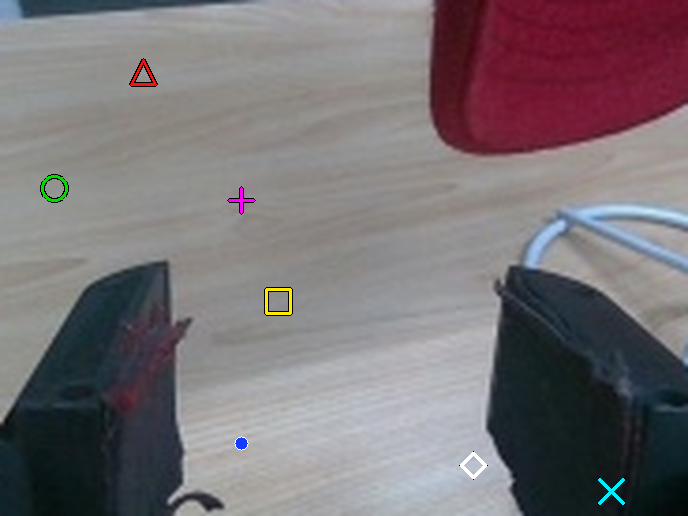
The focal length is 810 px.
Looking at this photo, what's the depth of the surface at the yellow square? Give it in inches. About 12.2 inches.
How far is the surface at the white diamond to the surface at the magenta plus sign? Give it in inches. About 6.0 inches.
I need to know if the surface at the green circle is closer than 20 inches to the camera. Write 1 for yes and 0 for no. 1
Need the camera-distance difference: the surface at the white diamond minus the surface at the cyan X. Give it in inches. About 7.7 inches.
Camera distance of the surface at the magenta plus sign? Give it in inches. About 13.8 inches.
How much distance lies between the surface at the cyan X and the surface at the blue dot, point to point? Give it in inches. About 7.7 inches.
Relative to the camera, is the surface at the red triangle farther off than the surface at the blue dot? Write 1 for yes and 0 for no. 1
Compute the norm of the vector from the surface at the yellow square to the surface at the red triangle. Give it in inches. About 6.7 inches.
